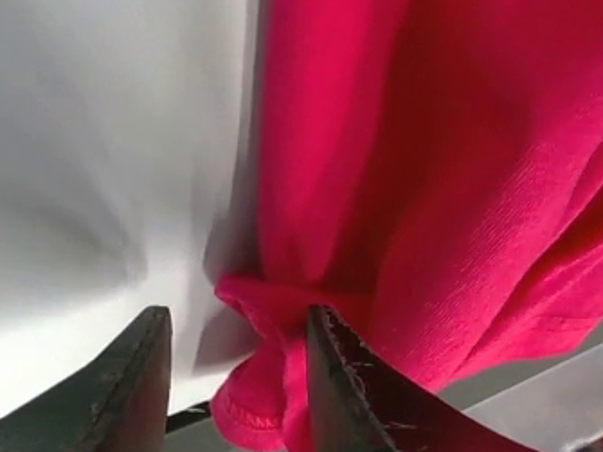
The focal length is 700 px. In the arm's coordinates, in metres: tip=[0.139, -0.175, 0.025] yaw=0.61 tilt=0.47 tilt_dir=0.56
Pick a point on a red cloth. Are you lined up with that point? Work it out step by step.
Red cloth: at (544, 13)
Going straight down, the gripper lands at: (201, 256)
Error right in the image ≈ 0.052 m
Error up in the image ≈ 0.062 m
Image right, in the arm's axes = (cos(yaw), sin(yaw)) = (cos(0.61), sin(0.61)) = (0.820, 0.573)
Image up, in the arm's axes = (-sin(yaw), cos(yaw)) = (-0.573, 0.820)
Move = error right · image right + error up · image up = 0.052 · (0.820, 0.573) + 0.062 · (-0.573, 0.820) = (0.007, 0.081) m
Goal = tip + move = (0.139, -0.175) + (0.007, 0.081) = (0.146, -0.094) m
Distance to move = √(0.007² + 0.081²) = 0.081 m
Lined up (within 0.02 m)? 0.081 ≥ 0.02, so no
